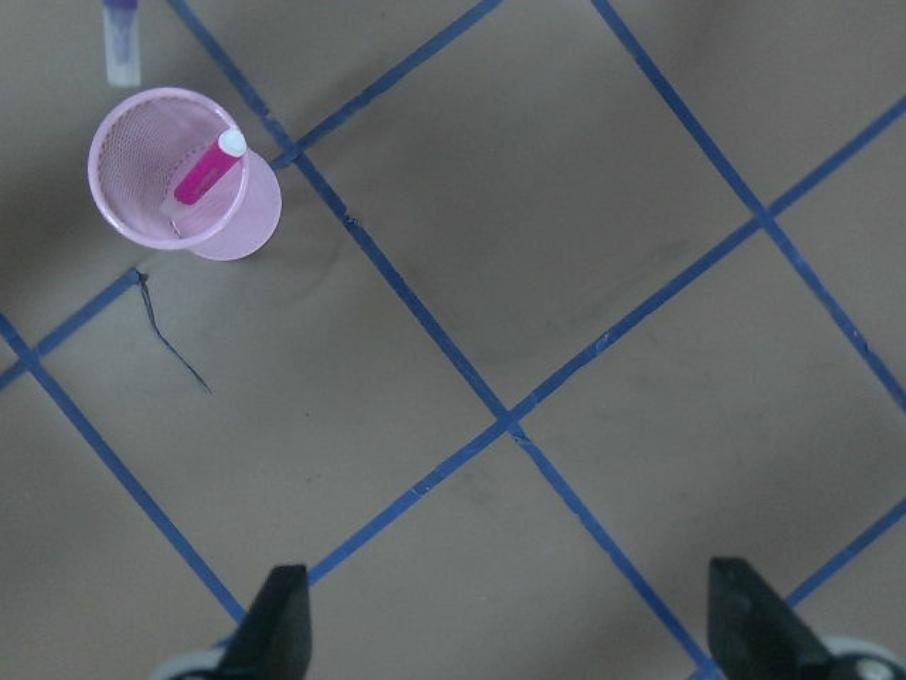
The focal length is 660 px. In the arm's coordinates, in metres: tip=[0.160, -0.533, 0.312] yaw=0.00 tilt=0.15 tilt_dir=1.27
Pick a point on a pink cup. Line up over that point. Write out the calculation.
Pink cup: pixel (156, 135)
Going straight down, the gripper lands at: (455, 433)
Error right in the image ~ -0.185 m
Error up in the image ~ 0.197 m
Image right, in the arm's axes = (cos(yaw), sin(yaw)) = (cos(0.00), sin(0.00)) = (1.000, 0.000)
Image up, in the arm's axes = (-sin(yaw), cos(yaw)) = (0.000, 1.000)
Move = error right * image right + error up * image up = -0.185 * (1.000, 0.000) + 0.197 * (0.000, 1.000) = (-0.185, 0.197) m
Target = tip + move = (0.160, -0.533) + (-0.185, 0.197) = (-0.025, -0.336) m
Length of the move = sqrt((-0.185)**2 + 0.197**2) = 0.270 m
Lined up before the move (within 0.02 m)? 0.270 >= 0.02, so no
